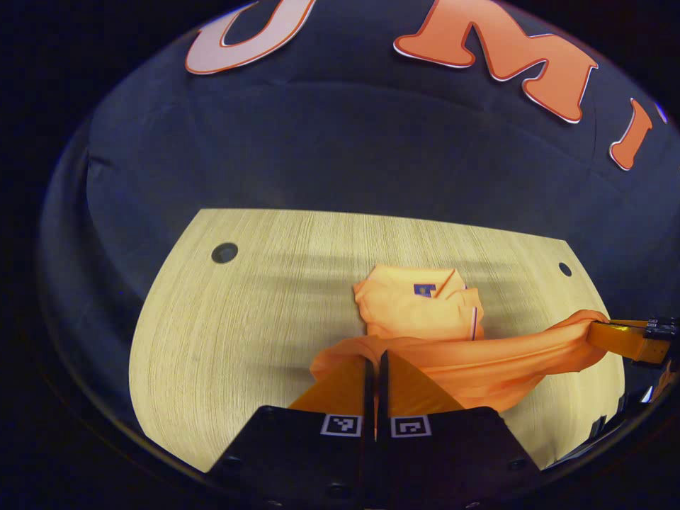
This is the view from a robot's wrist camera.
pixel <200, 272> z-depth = 0.387 m
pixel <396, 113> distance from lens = 0.299 m
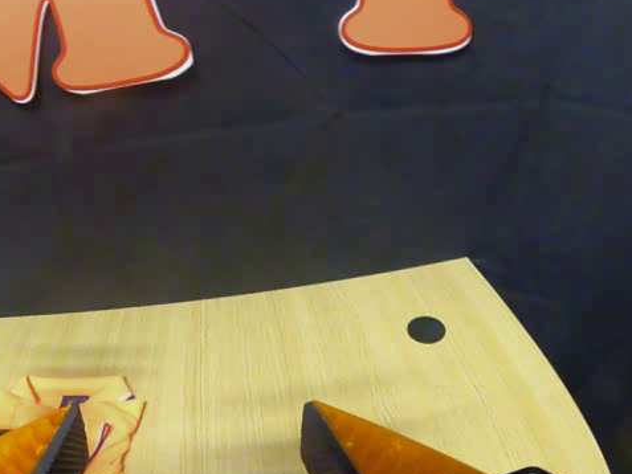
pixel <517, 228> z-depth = 0.642 m
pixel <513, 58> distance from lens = 0.442 m
